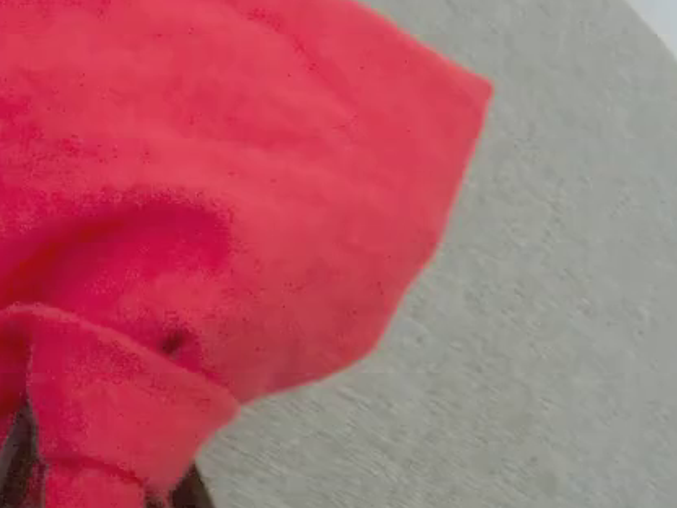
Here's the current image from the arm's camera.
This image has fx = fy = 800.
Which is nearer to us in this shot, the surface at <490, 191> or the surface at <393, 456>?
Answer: surface at <393, 456>
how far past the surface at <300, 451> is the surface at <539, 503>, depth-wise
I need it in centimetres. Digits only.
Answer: 5.9
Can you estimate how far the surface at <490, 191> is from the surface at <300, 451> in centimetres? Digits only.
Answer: 11.5
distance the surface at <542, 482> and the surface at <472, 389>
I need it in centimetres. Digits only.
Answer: 4.3
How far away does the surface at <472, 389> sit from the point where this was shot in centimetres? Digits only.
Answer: 27.9
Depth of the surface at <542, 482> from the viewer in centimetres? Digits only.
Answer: 29.3
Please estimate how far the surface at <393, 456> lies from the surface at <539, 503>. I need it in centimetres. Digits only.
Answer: 6.5
